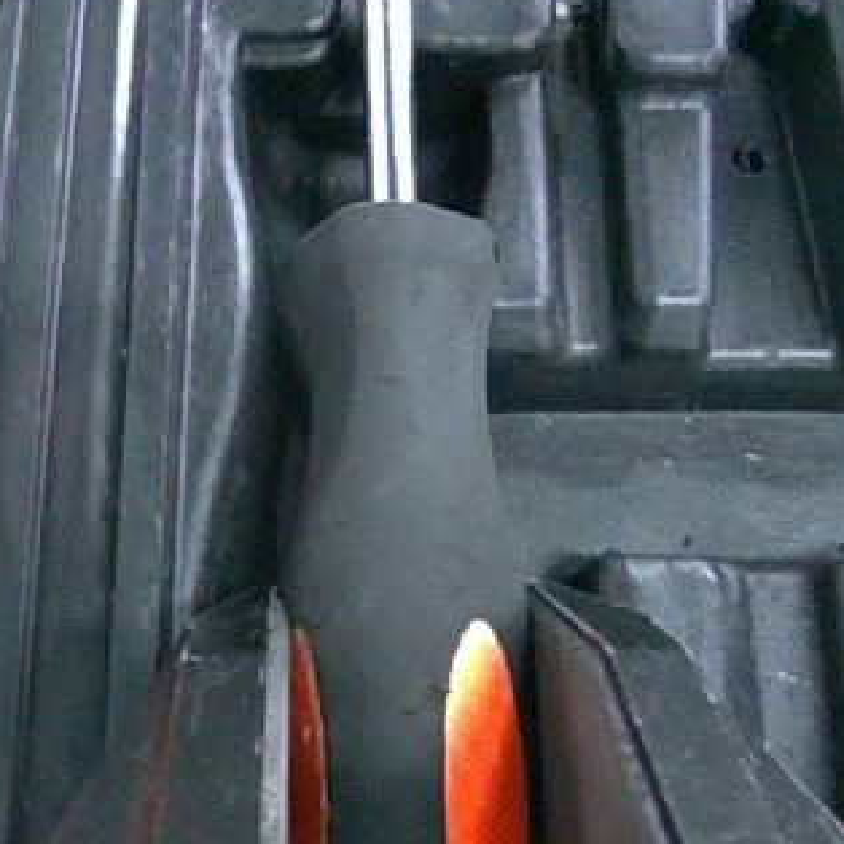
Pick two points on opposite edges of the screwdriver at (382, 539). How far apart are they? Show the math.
Physical span ≈ 1.8 cm
Opposite edges: (290, 541), (513, 538)
Span in pixels = sqrt((513 - 290)^2 + (541 - 538)^2) = 223 px
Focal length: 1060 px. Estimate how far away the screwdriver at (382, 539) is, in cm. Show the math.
Distance = focal length * physical span / span in pixels = 1060 * 1.8 / 223 = 8.6 cm
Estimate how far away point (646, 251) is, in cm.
10.4
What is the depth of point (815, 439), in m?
0.112
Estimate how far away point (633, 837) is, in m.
0.064
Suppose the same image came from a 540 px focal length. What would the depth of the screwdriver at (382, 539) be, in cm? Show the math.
Distance = focal length * physical span / span in pixels = 540 * 1.8 / 223 = 4.4 cm
